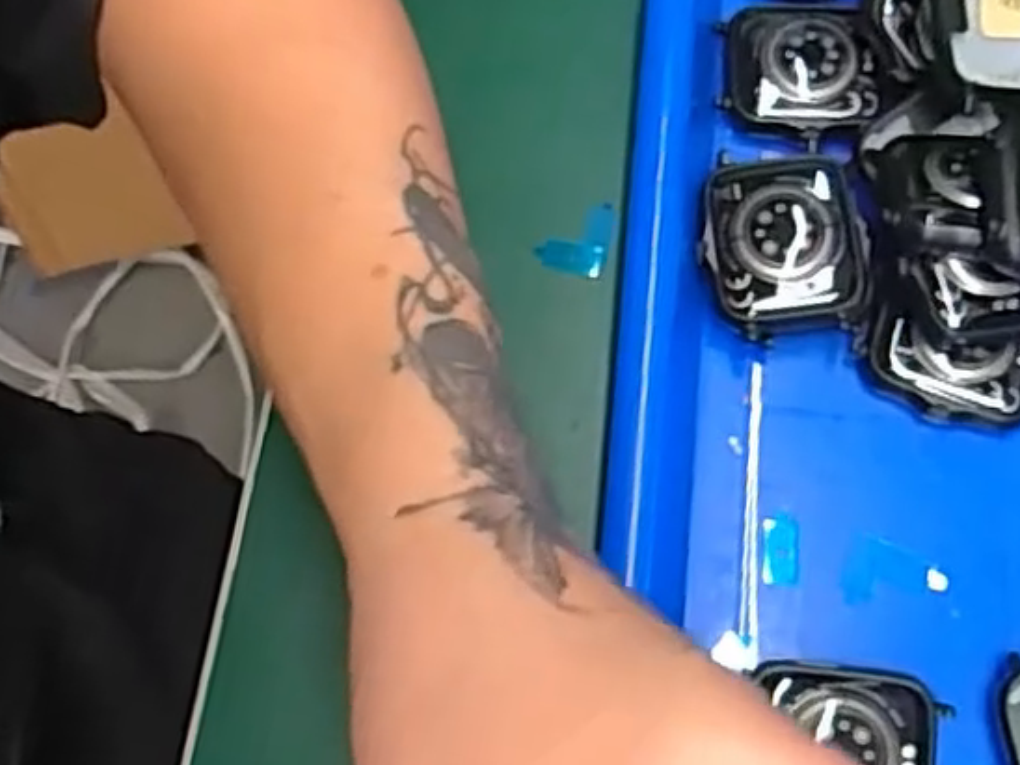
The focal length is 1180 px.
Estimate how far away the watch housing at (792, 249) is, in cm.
29.0
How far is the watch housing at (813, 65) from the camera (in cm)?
30.8
